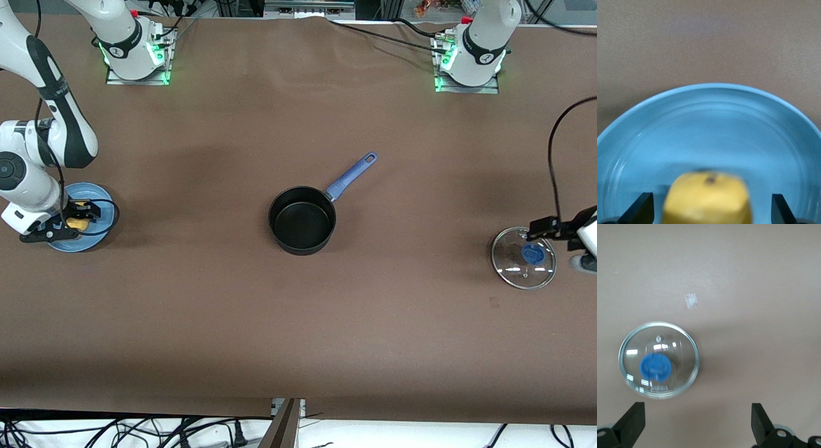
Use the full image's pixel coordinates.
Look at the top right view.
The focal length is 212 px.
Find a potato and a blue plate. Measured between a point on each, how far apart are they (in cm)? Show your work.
Potato: at (705, 212), depth ≈ 13.8 cm
Blue plate: at (716, 121), depth ≈ 15.5 cm
Gap in the image plane ≈ 5.9 cm
Depth gap = 15.5 − 13.8 = 1.7 cm
Distance = √(gap in the image plane² + depth gap²) = √(5.9² + 1.7²) = 6.1 cm
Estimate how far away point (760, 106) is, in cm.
15.3
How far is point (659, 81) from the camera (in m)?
0.15
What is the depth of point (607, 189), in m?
0.15
